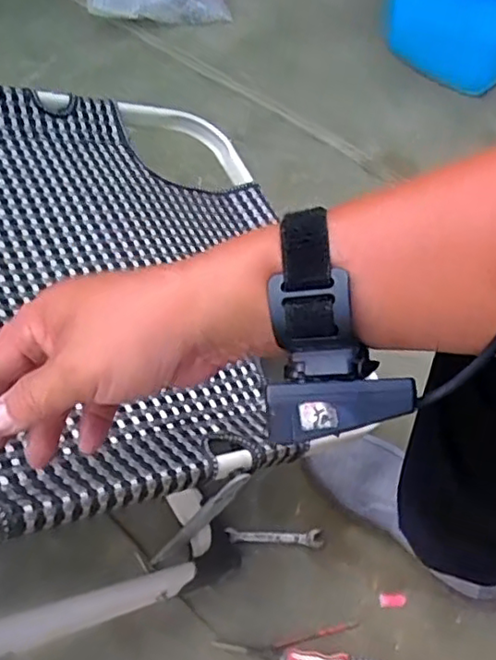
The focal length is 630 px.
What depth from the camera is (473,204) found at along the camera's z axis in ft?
0.85

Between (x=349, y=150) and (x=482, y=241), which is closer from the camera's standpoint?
(x=482, y=241)

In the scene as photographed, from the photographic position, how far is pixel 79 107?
0.75 metres

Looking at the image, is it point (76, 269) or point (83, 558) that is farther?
point (83, 558)

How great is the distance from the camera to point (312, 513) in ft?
2.35

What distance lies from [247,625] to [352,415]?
1.604ft

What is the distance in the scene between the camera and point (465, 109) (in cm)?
114.6

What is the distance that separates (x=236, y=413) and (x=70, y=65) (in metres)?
0.87

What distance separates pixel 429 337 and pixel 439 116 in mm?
944

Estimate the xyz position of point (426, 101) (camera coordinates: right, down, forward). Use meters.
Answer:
(0.311, -0.400, 1.125)

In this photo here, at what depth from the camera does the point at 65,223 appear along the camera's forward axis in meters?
0.66

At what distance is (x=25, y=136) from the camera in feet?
2.29

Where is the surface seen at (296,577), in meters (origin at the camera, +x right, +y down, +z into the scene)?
(0.054, 0.281, 0.701)

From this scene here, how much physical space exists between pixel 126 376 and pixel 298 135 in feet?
2.93

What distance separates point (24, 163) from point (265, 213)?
0.995 feet

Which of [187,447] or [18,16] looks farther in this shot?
[18,16]

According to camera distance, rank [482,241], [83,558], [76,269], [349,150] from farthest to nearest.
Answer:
1. [349,150]
2. [83,558]
3. [76,269]
4. [482,241]

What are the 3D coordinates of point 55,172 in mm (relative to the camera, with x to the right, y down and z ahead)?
(-213, -175, 693)

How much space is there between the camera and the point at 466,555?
22.91 inches

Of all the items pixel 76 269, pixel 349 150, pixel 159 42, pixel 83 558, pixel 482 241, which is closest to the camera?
pixel 482 241

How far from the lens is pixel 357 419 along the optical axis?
0.29m

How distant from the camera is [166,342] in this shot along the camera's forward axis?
0.919 feet

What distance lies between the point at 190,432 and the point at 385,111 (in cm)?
76.7
